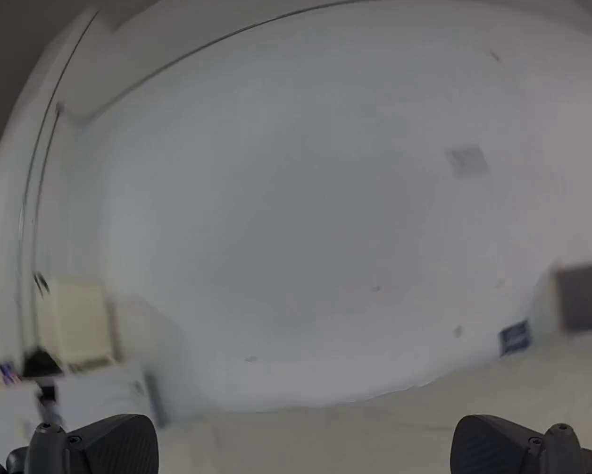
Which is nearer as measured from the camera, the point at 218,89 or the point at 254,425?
the point at 254,425

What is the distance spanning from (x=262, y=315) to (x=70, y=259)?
1.691m

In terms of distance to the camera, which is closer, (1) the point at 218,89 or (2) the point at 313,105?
(2) the point at 313,105

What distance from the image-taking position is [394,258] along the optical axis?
1157mm

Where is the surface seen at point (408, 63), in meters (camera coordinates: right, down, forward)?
(0.675, -1.122, 1.391)

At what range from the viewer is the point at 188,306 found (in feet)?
4.280

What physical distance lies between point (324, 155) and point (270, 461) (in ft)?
4.293

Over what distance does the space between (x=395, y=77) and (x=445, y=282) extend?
120.3 centimetres

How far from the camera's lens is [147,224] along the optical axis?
4.880 feet

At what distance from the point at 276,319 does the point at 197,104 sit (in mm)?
1474

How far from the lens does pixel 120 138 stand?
5.756 feet

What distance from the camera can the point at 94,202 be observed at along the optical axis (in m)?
1.676

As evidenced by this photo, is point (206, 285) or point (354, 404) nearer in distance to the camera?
point (354, 404)

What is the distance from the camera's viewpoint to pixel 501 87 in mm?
1236

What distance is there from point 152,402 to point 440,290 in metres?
1.638

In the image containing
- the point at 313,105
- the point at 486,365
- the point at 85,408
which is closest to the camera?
the point at 85,408

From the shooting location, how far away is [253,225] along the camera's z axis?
1329mm

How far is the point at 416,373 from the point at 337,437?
1.867 ft

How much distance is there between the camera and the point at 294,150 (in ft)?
4.533

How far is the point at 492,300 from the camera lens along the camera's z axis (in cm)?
101.4

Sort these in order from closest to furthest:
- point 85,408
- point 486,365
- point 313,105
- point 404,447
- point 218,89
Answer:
1. point 404,447
2. point 85,408
3. point 486,365
4. point 313,105
5. point 218,89

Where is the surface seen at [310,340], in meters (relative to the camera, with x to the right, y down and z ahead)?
(0.063, 0.460, 1.139)

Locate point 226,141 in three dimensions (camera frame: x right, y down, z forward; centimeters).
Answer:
(-39.7, -56.2, 148.9)
